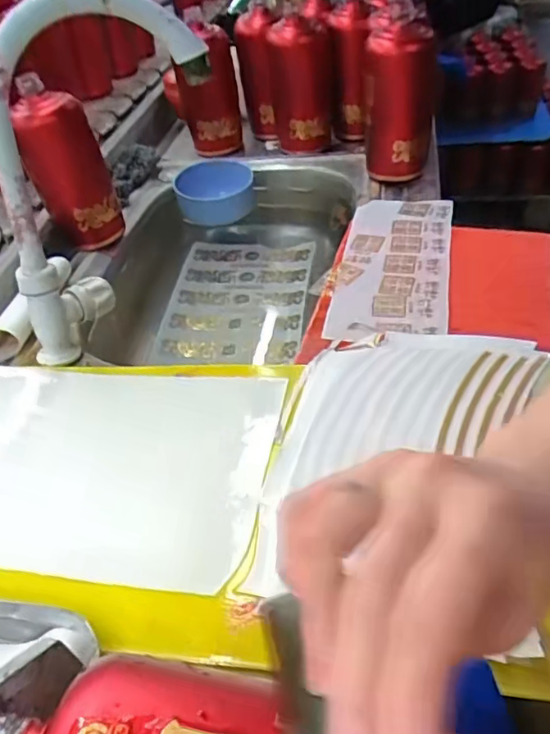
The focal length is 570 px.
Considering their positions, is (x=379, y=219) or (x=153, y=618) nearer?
(x=153, y=618)

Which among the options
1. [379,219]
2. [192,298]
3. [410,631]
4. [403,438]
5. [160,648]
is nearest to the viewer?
[410,631]

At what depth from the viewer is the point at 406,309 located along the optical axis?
0.540 metres

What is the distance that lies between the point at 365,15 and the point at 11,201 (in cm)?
54.4

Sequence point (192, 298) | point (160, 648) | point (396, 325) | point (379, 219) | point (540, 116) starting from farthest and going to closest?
point (540, 116), point (192, 298), point (379, 219), point (396, 325), point (160, 648)

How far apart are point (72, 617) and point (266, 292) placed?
19.11 inches

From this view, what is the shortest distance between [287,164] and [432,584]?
76.8 cm

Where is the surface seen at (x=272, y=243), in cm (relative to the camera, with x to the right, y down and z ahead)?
(-0.3, -17.7, 82.1)

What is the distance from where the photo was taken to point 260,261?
793mm

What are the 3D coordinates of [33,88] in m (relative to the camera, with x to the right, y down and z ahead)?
(-0.257, -0.295, 0.610)

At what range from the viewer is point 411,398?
46.1 centimetres

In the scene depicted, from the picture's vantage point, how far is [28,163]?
65.2 cm

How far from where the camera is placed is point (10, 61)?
0.421 metres

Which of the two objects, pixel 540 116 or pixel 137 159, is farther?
pixel 540 116

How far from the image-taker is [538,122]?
6.626 ft

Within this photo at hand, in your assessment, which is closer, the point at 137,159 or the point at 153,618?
the point at 153,618

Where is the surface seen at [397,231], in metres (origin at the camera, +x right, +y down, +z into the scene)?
(0.139, -0.153, 0.648)

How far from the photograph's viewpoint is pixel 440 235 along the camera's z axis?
631 millimetres

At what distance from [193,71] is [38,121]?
24.5 centimetres

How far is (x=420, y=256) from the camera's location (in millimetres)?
609

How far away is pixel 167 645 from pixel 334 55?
30.60 inches

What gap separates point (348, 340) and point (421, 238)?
0.198m

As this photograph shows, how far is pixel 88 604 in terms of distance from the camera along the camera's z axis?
1.187 ft
